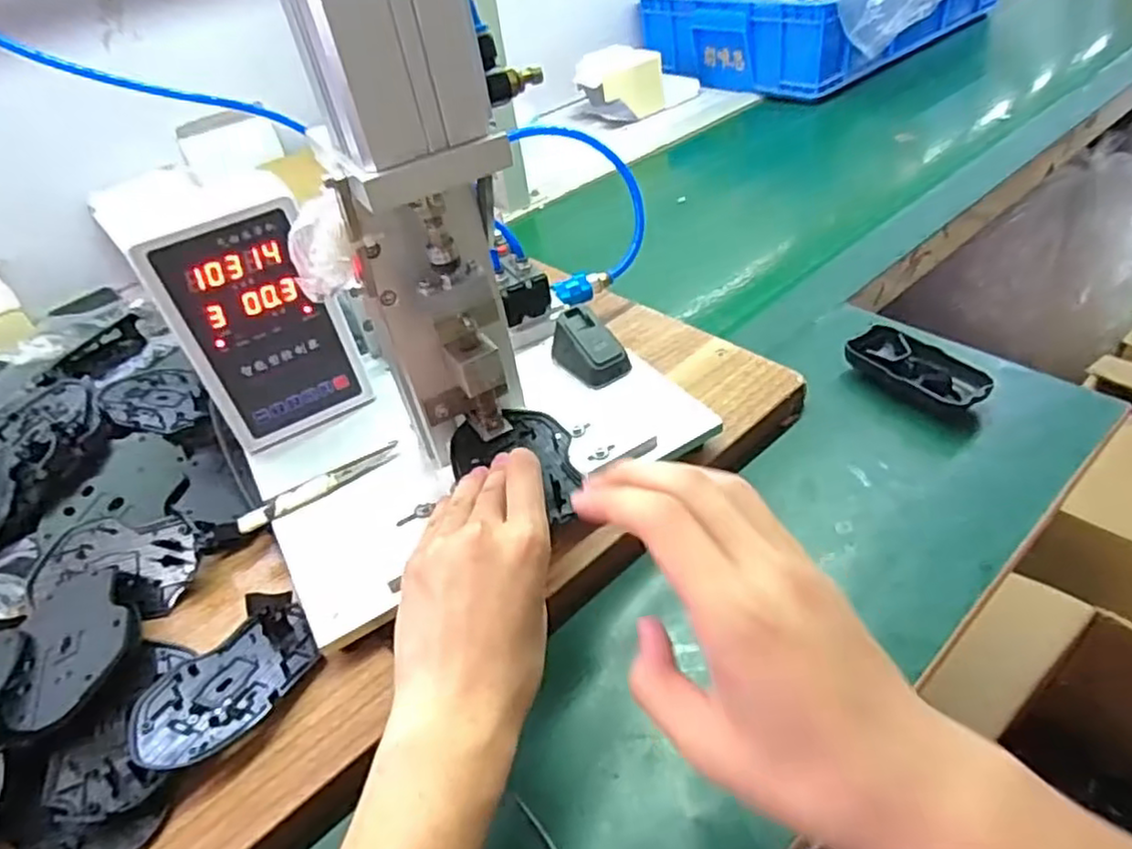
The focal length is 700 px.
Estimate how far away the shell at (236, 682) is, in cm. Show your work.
Opposite edges: (138, 765), (304, 610)
Actual size ≈ 13.1 cm
Size in the image = √((304 - 138)² + (765 - 610)²) = 227 px
Distance = focal length · actual size / size in the image = 700 · 13.1 / 227 = 40.4 cm
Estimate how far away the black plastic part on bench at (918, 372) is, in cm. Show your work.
Opposite edges: (849, 339), (984, 400)
Actual size ≈ 12.2 cm
Size in the image = √((984 - 849)² + (400 - 339)²) = 148 px
Distance = focal length · actual size / size in the image = 700 · 12.2 / 148 = 57.7 cm
